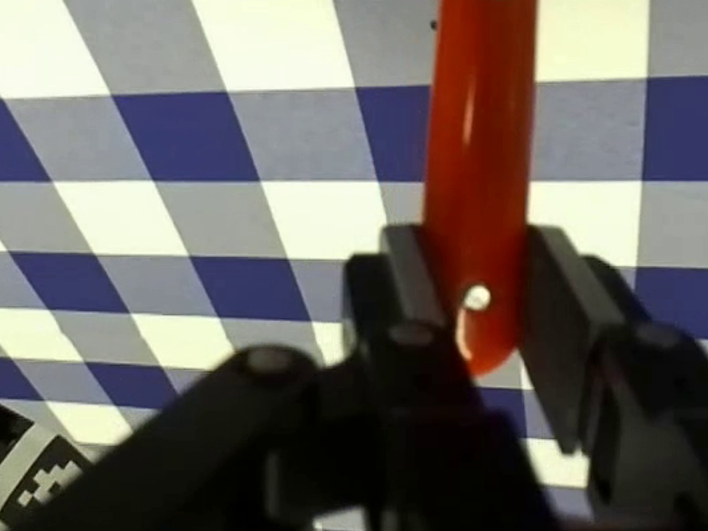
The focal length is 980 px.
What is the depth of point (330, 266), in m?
0.370
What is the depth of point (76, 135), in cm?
34.1
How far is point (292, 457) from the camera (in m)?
0.117
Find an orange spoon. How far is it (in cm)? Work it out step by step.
Pixel: (486, 77)
Opposite edges: (436, 36), (537, 41)
Apparent size = √((537 - 436)² + (41 - 36)²) = 101 px
Actual size ≈ 1.6 cm
Distance = focal length × actual size / apparent size = 980 × 1.6 / 101 = 15.5 cm
